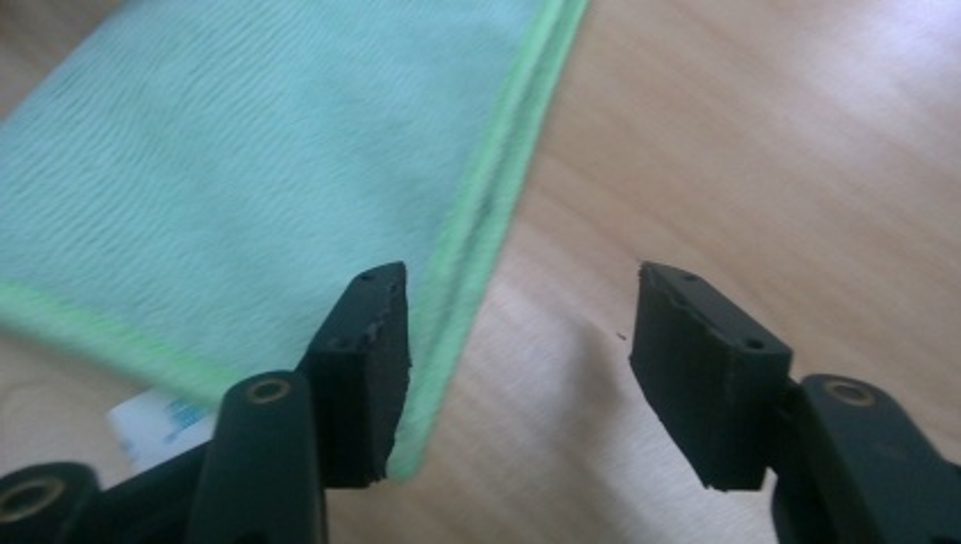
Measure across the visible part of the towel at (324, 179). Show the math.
Physical size: about 13.4 cm
Edges: (47, 78), (499, 243)
Size in pixels = sqrt((499 - 47)^2 + (243 - 78)^2) = 481 px
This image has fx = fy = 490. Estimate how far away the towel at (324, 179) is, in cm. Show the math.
Distance from the camera = focal length * physical size / size in pixels = 490 * 13.4 / 481 = 13.7 cm
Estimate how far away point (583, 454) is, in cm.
11.3
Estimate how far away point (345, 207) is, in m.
0.133
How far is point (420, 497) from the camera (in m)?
0.109
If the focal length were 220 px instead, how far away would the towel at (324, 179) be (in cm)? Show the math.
Distance from the camera = focal length * physical size / size in pixels = 220 * 13.4 / 481 = 6.1 cm
